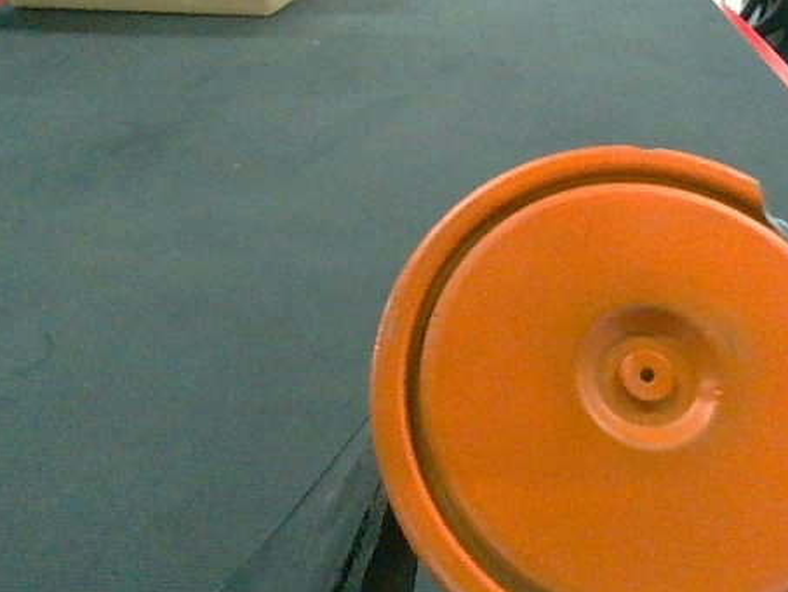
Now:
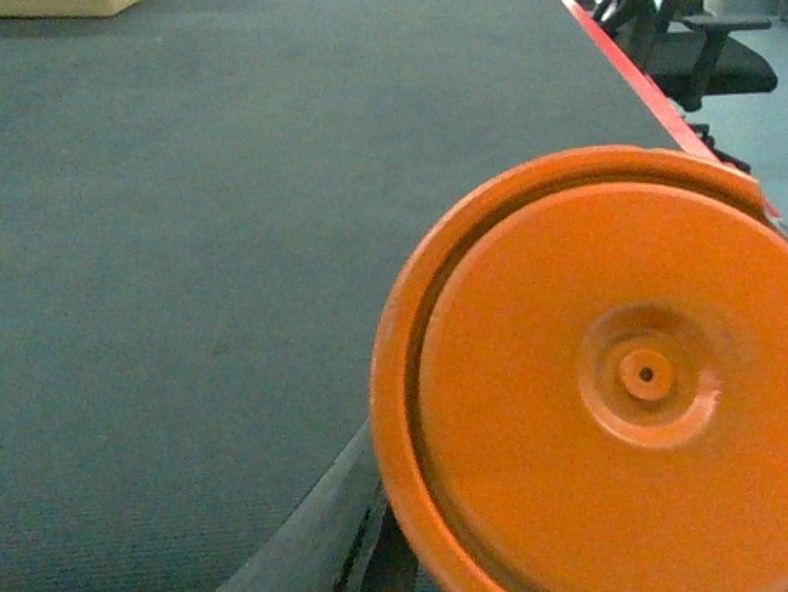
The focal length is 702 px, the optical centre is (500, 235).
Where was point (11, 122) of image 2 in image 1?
[183, 128]
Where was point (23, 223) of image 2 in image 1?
[200, 243]
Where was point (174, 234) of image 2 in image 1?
[347, 268]
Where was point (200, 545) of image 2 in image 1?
out of view
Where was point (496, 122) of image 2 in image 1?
hidden
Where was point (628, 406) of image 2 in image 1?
moved
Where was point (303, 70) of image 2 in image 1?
[460, 84]
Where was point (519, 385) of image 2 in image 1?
moved
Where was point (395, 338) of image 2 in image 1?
moved
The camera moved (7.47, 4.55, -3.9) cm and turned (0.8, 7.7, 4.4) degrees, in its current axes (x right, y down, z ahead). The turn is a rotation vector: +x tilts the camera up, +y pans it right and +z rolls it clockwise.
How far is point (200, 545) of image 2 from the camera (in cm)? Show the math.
Same point in image 1: out of view, so can't triangulate
Depth ≈ 33.0 cm
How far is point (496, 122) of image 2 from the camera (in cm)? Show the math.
Same point in image 1: hidden, so can't triangulate
Depth ≈ 79.2 cm
